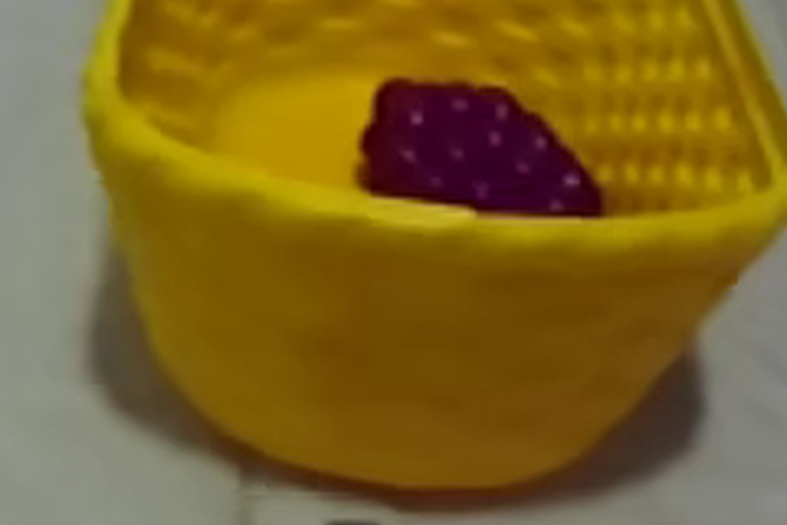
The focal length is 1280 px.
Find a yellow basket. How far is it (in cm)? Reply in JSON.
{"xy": [398, 349], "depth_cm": 29.3}
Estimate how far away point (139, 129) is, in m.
0.272
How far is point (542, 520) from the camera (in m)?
0.345
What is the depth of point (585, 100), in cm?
45.1
